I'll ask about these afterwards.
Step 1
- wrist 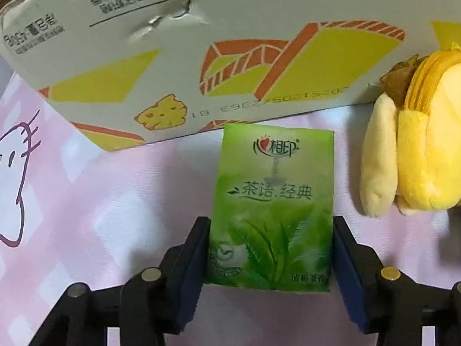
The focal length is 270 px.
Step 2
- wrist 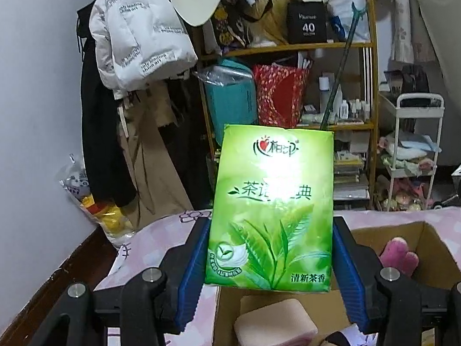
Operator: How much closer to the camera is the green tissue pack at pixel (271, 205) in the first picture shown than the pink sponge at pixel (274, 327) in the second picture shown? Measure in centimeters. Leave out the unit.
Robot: 12.5
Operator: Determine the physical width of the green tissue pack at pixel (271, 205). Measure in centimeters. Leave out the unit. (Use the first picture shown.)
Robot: 5.0
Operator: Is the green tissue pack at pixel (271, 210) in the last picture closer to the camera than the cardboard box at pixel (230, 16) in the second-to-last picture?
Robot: No
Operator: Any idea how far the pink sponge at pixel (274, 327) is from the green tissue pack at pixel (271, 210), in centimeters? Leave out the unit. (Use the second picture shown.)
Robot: 19.8
